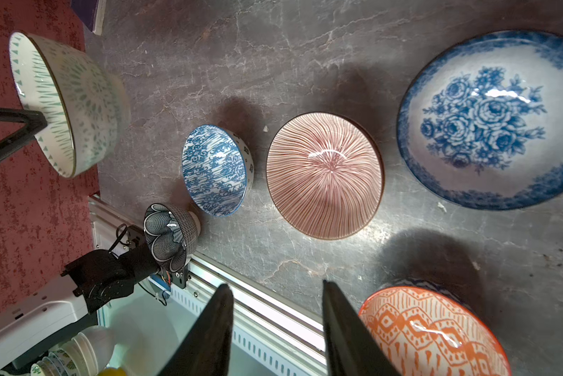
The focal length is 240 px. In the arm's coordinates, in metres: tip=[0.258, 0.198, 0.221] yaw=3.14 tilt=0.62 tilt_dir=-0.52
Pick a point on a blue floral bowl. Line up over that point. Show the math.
Blue floral bowl: at (505, 129)
Spot straight below the gripper: (364, 193)
Offset right in the image ~ 0.102 m
Offset up in the image ~ 0.058 m
Image right, in the arm's axes = (cos(yaw), sin(yaw)) = (cos(3.14), sin(3.14)) = (-1.000, 0.002)
Image up, in the arm's axes = (-sin(yaw), cos(yaw)) = (-0.002, -1.000)
Move = offset right * image right + offset up * image up = 0.102 * (-1.000, 0.002) + 0.058 * (-0.002, -1.000) = (-0.102, -0.058) m
Target = tip + move = (0.258, 0.198) + (-0.102, -0.058) = (0.156, 0.140) m
Length of the move = sqrt((-0.102)**2 + (-0.058)**2) = 0.117 m
Lined up already (within 0.02 m)? 0.117 >= 0.02, so no
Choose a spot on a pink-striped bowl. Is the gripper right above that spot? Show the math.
Pink-striped bowl: at (324, 162)
Spot straight below the gripper: (364, 193)
Offset right in the image ~ -0.049 m
Offset up in the image ~ 0.021 m
Image right, in the arm's axes = (cos(yaw), sin(yaw)) = (cos(3.14), sin(3.14)) = (-1.000, 0.002)
Image up, in the arm's axes = (-sin(yaw), cos(yaw)) = (-0.002, -1.000)
Move = offset right * image right + offset up * image up = -0.049 * (-1.000, 0.002) + 0.021 * (-0.002, -1.000) = (0.049, -0.021) m
Target = tip + move = (0.258, 0.198) + (0.049, -0.021) = (0.307, 0.177) m
Length of the move = sqrt(0.049**2 + (-0.021)**2) = 0.053 m
Lined up (within 0.02 m)? 0.053 >= 0.02, so no
